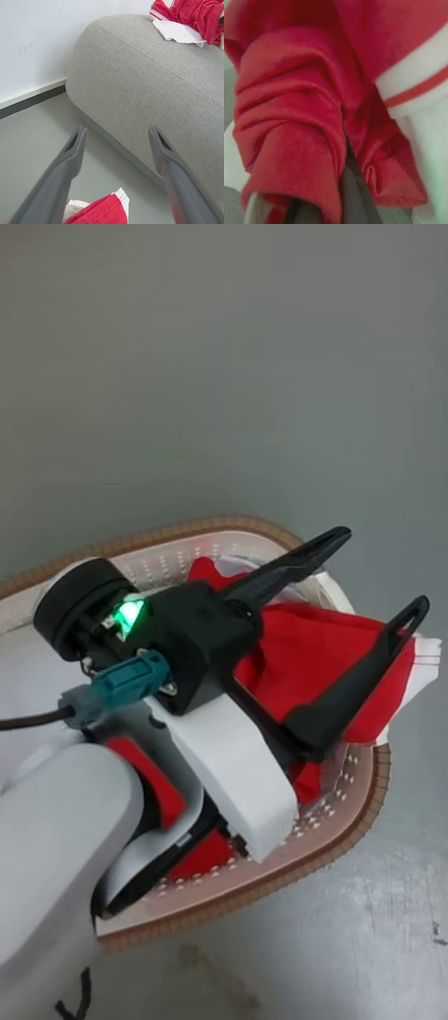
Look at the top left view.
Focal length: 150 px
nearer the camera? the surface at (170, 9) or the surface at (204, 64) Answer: The surface at (204, 64).
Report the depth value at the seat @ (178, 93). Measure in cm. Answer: 28.9 cm.
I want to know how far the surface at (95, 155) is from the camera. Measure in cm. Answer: 49.0 cm.
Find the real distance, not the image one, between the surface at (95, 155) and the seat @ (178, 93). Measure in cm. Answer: 32.4 cm.
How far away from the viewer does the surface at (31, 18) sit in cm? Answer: 37.0 cm.
